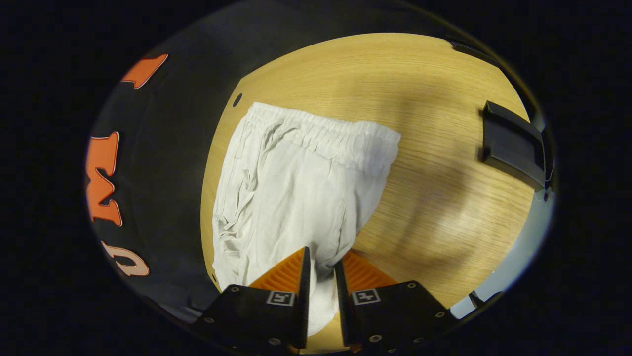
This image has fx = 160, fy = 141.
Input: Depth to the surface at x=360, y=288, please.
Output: Roughly 7.1 cm from the viewpoint.
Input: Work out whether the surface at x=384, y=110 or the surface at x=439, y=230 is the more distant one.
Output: The surface at x=384, y=110 sits farther back.
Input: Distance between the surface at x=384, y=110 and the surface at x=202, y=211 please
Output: Just about 70.0 cm.
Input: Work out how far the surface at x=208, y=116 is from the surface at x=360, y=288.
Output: I'd say 69.6 cm.
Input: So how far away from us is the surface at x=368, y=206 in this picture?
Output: Roughly 13.1 cm.
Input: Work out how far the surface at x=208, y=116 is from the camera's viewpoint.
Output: The camera is 45.9 cm from the surface at x=208, y=116.
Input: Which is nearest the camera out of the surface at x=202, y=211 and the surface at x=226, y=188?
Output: The surface at x=226, y=188 is nearer the lens.
